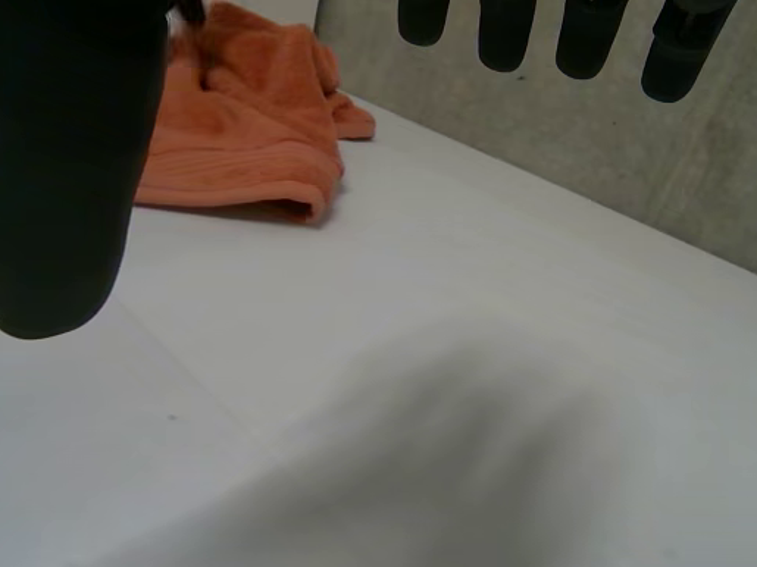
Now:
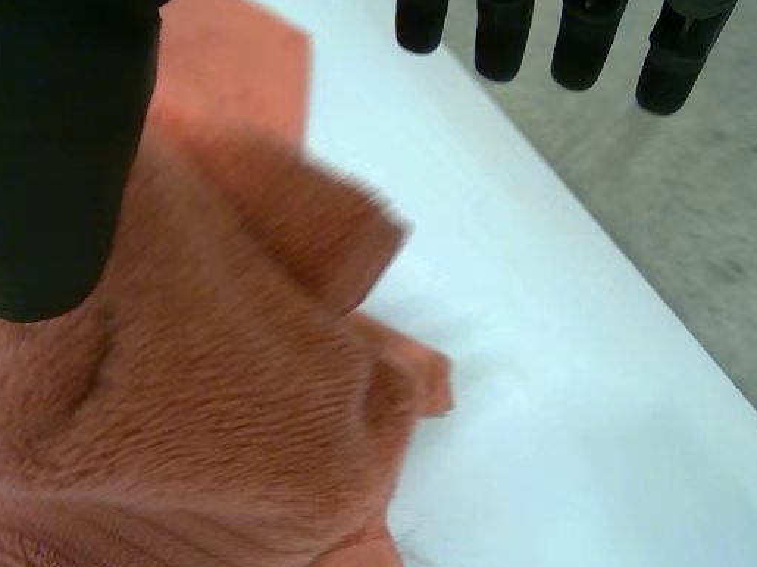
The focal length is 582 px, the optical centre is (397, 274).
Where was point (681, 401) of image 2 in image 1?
out of view
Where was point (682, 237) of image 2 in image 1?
out of view
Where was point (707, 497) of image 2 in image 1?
out of view
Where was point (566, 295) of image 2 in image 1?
out of view
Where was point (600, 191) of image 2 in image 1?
[711, 225]
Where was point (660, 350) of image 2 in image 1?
out of view
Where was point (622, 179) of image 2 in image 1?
[731, 204]
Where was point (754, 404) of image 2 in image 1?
out of view
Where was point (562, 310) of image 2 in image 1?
out of view
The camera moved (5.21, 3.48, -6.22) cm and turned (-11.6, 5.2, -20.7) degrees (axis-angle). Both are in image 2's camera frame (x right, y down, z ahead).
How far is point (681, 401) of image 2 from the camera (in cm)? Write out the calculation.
In image 1: out of view, so can't triangulate
Depth ≈ 48.9 cm
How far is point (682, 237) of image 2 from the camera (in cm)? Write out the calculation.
In image 1: out of view, so can't triangulate
Depth ≈ 62.3 cm
